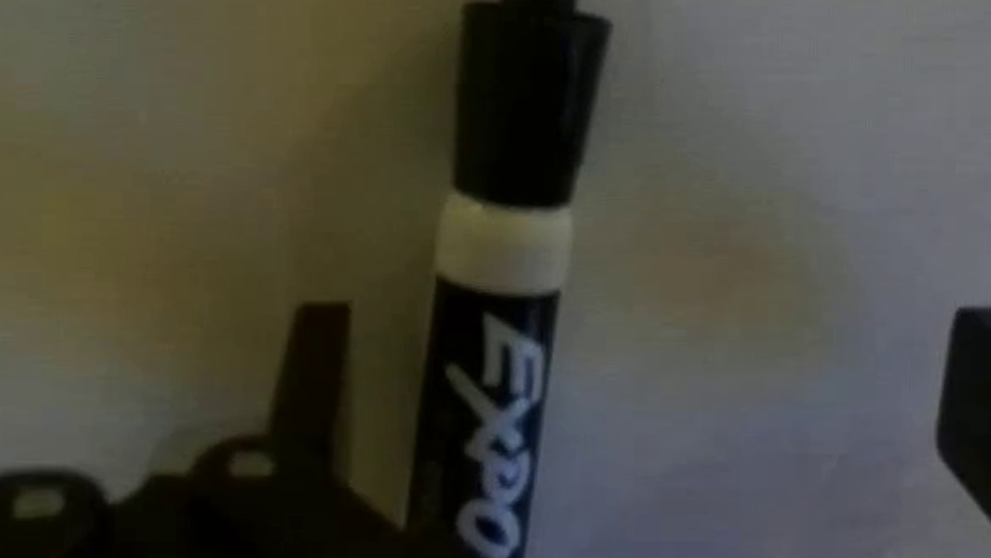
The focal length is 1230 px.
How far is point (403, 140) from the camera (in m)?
0.162
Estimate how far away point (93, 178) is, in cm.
16.1
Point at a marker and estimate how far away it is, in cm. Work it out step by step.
Pixel: (503, 254)
Endpoints: (438, 257), (565, 277)
Size in pixels = √((565 - 438)² + (277 - 257)²) = 129 px
Actual size ≈ 1.6 cm
Distance = focal length × actual size / size in pixels = 1230 × 1.6 / 129 = 15.3 cm
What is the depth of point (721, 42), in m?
0.162
